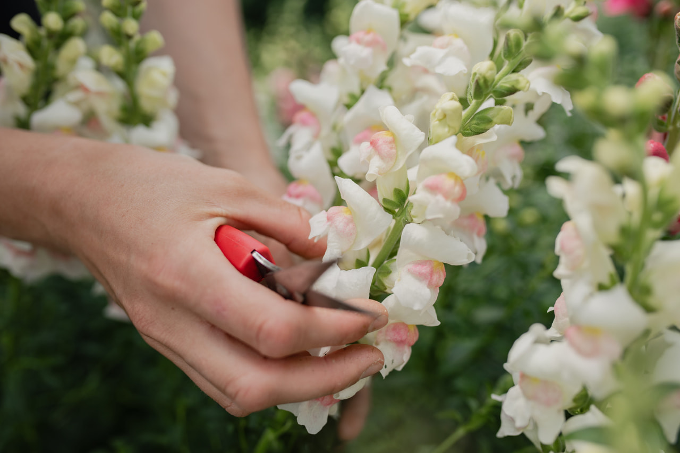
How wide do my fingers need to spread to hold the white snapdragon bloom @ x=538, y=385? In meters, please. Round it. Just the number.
0.03
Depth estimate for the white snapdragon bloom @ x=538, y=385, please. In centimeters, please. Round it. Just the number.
31
